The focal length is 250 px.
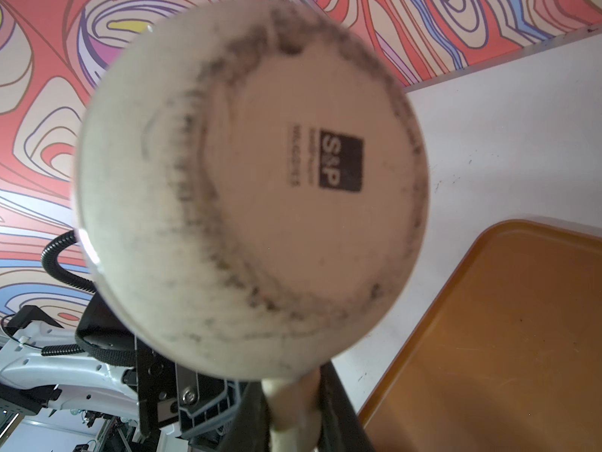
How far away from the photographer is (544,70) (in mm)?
348

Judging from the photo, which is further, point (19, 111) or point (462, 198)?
point (19, 111)

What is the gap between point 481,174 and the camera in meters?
0.349

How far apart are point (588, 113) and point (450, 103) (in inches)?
8.58

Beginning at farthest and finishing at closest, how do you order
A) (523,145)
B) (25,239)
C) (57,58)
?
(25,239), (57,58), (523,145)

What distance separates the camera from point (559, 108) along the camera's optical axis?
1.005 ft

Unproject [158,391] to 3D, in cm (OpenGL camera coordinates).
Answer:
(-8.8, -9.5, -15.2)

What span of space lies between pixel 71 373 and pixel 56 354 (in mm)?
29

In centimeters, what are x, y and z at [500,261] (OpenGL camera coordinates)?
(21.0, -3.5, -27.7)

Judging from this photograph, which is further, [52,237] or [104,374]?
[52,237]

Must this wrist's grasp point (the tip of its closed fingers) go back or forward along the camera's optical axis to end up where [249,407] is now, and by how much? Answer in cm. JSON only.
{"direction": "back", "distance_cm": 2.6}

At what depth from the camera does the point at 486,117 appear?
38.8 centimetres

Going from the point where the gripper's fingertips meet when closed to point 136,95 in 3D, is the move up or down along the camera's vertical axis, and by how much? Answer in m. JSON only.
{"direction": "up", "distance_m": 0.075}

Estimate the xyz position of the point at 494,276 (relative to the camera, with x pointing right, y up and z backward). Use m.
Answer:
(0.202, -0.049, -0.275)

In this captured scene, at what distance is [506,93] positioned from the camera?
0.380 metres

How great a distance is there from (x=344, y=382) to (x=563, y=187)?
340 millimetres

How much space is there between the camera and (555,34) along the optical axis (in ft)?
1.232

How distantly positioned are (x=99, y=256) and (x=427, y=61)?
26.86 inches

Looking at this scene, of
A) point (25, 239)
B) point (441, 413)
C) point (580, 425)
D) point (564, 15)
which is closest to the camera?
point (580, 425)

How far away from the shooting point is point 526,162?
30.8 centimetres

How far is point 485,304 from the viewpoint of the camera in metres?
0.270

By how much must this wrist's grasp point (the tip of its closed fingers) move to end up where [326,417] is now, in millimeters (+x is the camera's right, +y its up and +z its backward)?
(12, 3, 27)

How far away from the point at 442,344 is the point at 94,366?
38.8 centimetres

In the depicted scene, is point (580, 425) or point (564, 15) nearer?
point (580, 425)

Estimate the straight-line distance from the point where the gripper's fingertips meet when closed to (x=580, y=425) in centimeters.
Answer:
23.6

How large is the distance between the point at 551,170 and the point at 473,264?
4.74 inches

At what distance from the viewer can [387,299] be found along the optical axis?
0.072m
